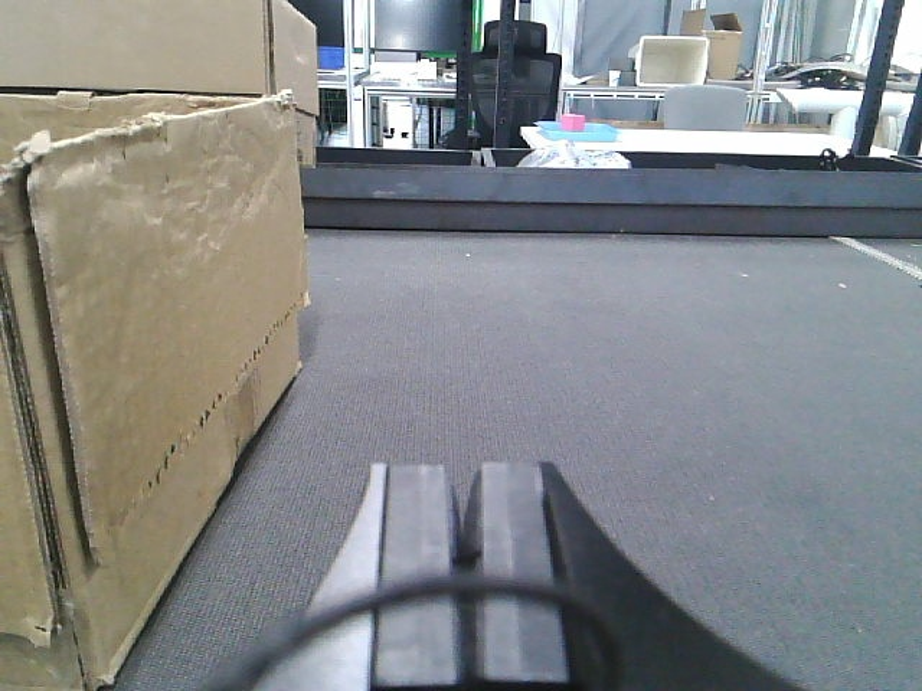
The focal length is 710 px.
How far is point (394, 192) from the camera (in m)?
0.92
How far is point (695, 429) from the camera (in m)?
0.46
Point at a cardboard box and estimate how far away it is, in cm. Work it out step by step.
Pixel: (151, 231)
Edge pixels: (152, 115), (152, 609)
Span in pixels = 609 - 115 = 494 px
True span ≈ 20.6 cm
Depth = focal length × true span / span in pixels = 710 × 20.6 / 494 = 29.6 cm
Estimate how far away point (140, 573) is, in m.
0.29
